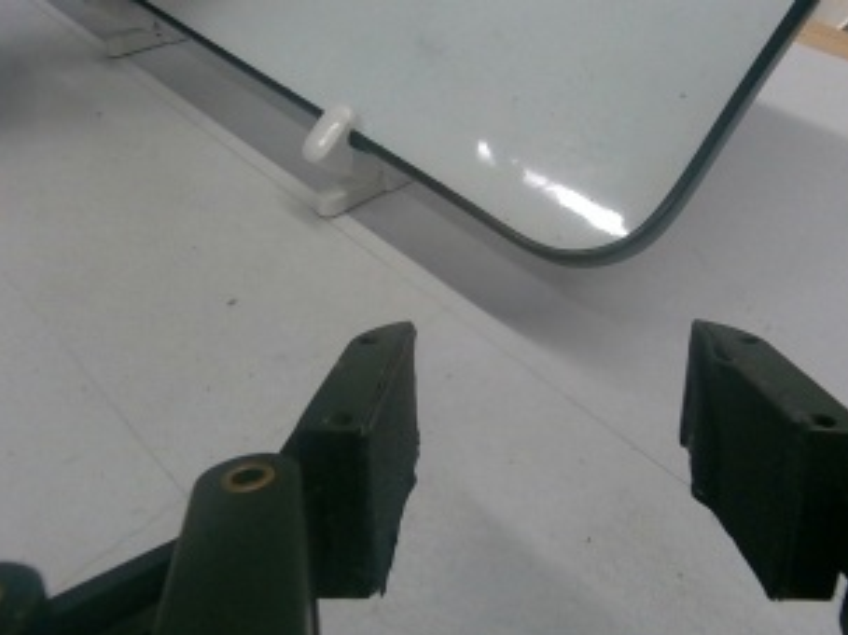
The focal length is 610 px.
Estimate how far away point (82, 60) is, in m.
0.290
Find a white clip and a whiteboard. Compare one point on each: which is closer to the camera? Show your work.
White clip: pixel (368, 177), depth ≈ 22.6 cm
Whiteboard: pixel (558, 104), depth ≈ 18.1 cm
Comparison: 18.1 < 22.6
Answer: whiteboard
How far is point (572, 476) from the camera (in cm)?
16.5
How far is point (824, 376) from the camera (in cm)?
19.4
